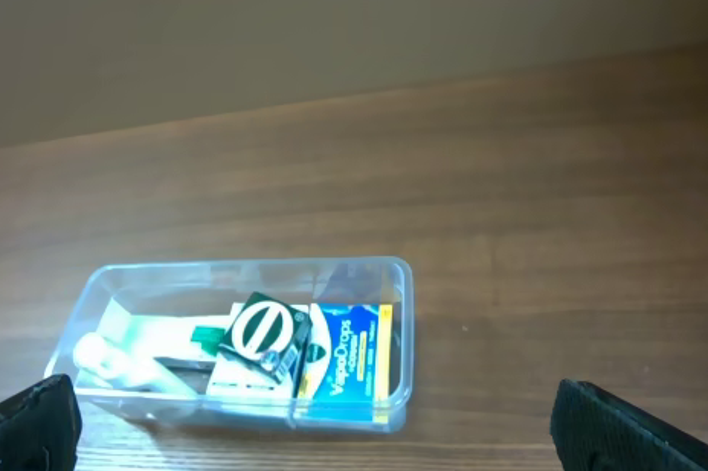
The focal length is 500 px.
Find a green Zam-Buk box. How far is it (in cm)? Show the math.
Pixel: (266, 336)
Edge pixels: (234, 319), (302, 352)
Size in pixels = √((302 − 234)² + (352 − 319)²) = 76 px
Physical size ≈ 6.9 cm
Distance from the camera = focal length × physical size / size in pixels = 500 × 6.9 / 76 = 45.4 cm
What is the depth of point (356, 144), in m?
0.68
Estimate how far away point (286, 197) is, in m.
0.64
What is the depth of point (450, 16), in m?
0.65
